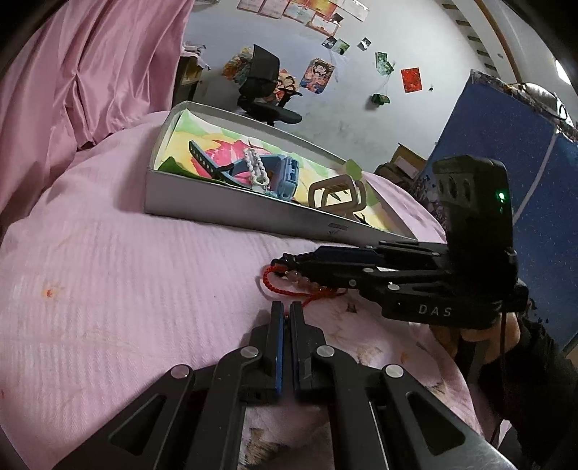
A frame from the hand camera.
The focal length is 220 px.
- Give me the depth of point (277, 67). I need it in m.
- around 1.456 m
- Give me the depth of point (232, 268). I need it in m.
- around 0.123 m
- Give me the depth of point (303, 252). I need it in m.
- around 0.170 m
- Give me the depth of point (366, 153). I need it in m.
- around 2.394 m
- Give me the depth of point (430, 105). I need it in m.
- around 2.002 m
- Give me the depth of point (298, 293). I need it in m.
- around 0.132 m
